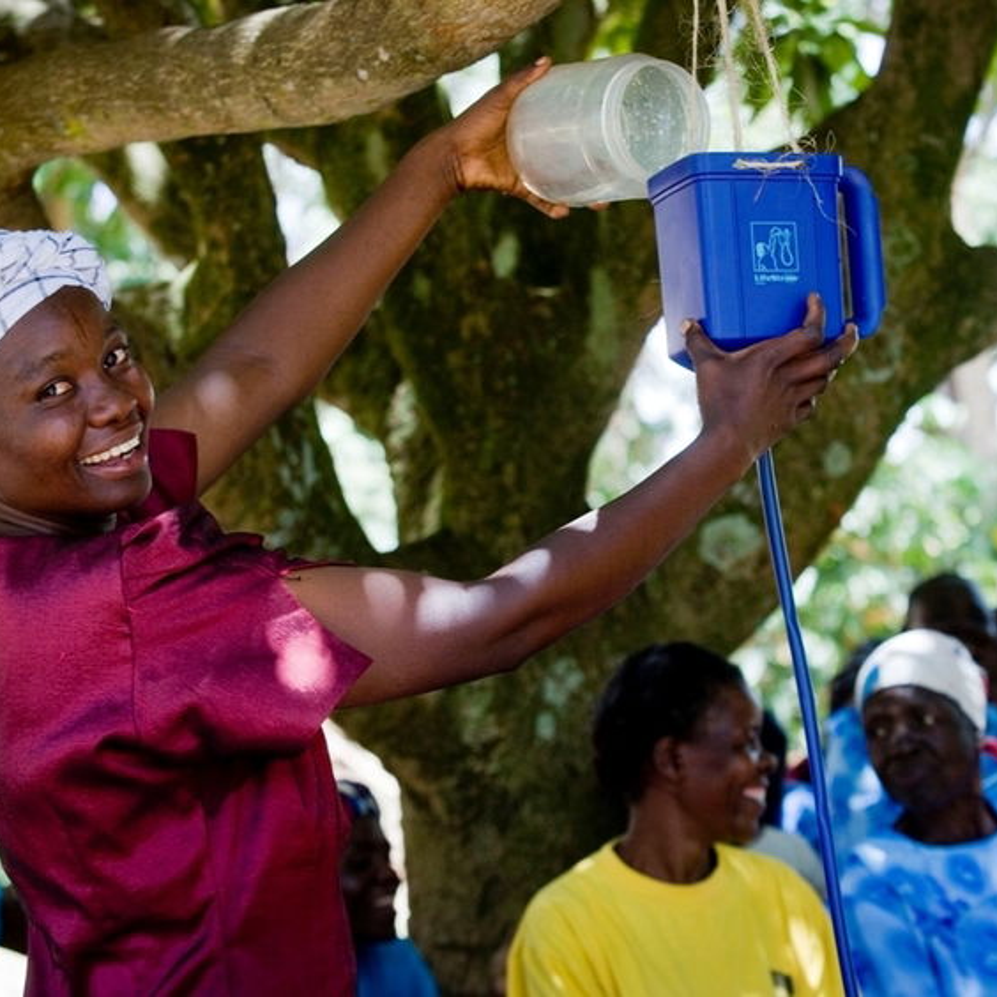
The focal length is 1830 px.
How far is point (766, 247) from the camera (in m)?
2.17
